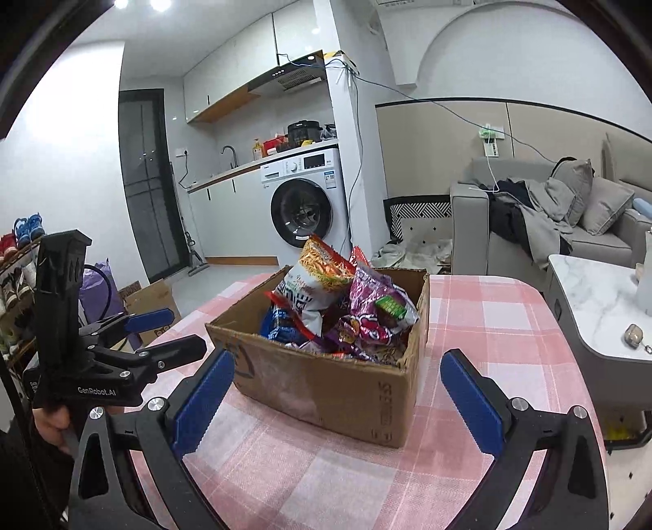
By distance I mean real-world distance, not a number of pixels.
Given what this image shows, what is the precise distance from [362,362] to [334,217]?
1940 mm

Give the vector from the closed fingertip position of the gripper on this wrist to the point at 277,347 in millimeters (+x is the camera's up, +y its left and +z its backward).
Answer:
(-21, 54, -80)

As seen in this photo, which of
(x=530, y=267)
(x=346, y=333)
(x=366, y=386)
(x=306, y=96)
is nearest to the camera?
(x=366, y=386)

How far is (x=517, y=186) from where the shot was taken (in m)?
1.382

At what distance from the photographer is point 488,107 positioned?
5.913 feet

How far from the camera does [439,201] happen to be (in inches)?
95.52

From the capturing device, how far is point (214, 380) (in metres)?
0.087

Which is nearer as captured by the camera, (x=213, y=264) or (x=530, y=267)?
(x=530, y=267)

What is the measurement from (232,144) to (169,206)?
130.3cm

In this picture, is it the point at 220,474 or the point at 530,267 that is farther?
the point at 530,267

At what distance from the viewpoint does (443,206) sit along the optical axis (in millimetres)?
2398

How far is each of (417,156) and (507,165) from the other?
1.000 meters

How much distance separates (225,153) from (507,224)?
3.756 m

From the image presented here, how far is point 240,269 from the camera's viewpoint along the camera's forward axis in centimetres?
286.2

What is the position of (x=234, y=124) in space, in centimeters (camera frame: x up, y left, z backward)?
(232.0, 151.5, -293.6)

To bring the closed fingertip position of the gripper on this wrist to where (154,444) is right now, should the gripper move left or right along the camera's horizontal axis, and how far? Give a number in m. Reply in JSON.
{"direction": "left", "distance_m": 0.053}

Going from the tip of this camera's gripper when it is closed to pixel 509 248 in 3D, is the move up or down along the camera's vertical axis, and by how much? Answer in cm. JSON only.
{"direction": "up", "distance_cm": 23.7}

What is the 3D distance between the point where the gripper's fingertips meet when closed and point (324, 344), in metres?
0.153

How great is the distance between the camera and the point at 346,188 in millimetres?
1922

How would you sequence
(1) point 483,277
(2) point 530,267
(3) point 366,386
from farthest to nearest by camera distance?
1. (2) point 530,267
2. (1) point 483,277
3. (3) point 366,386

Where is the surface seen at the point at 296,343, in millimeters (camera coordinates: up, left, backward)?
(-76, 49, -296)

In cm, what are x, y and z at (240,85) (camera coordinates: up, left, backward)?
(232.0, 114.5, -209.4)

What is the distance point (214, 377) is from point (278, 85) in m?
3.212

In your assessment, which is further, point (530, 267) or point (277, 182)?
point (277, 182)

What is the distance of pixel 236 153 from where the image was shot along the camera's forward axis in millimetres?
3133

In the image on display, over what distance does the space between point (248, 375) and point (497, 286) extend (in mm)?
506

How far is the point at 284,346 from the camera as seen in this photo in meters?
0.206
